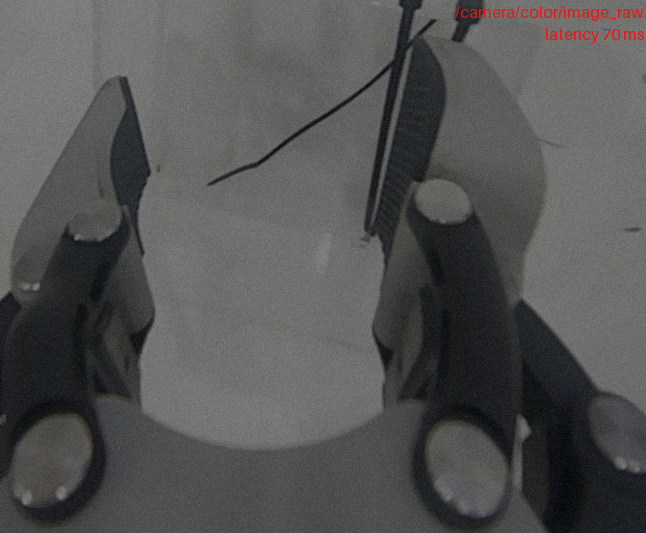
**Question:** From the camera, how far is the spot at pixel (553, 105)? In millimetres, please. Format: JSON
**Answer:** {"answer_mm": 154}

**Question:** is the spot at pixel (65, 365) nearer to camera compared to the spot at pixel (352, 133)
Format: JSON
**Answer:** {"answer": true}

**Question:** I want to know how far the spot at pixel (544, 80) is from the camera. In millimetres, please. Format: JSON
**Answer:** {"answer_mm": 149}

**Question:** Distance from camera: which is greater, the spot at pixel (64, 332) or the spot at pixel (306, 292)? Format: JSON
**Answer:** {"answer": "spot at pixel (306, 292)"}

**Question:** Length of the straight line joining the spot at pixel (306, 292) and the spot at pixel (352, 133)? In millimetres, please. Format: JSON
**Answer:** {"answer_mm": 65}

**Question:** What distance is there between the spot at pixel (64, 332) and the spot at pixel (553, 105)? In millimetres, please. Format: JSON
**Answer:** {"answer_mm": 137}

